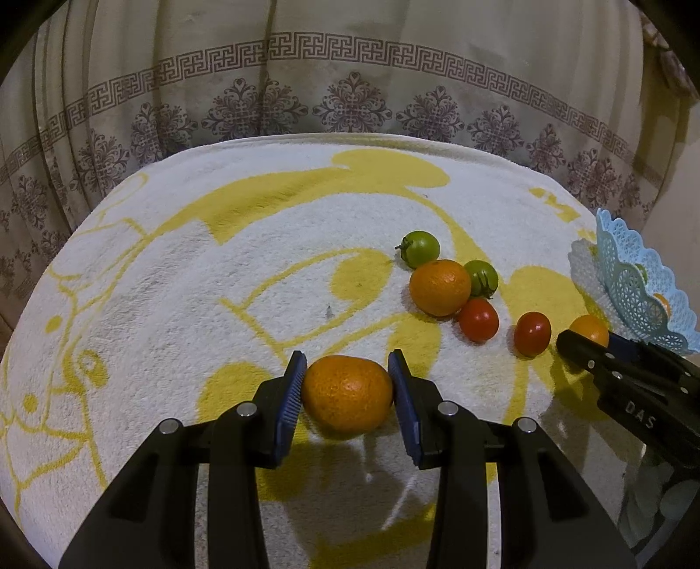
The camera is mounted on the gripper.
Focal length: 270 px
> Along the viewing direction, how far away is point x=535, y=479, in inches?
Depth: 1.6 in.
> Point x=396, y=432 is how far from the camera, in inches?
About 4.6 in from the camera.
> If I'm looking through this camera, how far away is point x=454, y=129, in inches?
Roughly 17.1 in.
